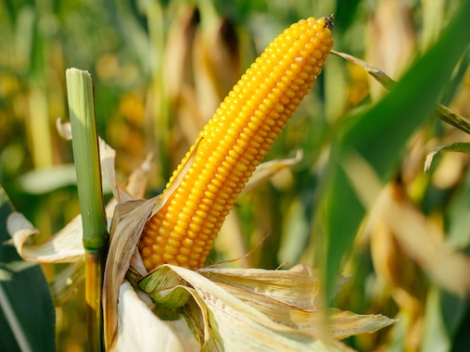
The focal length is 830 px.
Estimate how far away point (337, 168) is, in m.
0.342
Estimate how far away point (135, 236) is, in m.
0.489
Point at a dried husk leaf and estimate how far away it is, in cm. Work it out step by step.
Location: (291, 299)
Endpoints: (202, 270), (378, 329)
Apparent size = sqrt((378 - 202)**2 + (329 - 270)**2) = 186 px
Real size ~ 11.0 cm
Depth = focal length * real size / apparent size = 830 * 11.0 / 186 = 49.1 cm
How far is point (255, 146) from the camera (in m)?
0.483
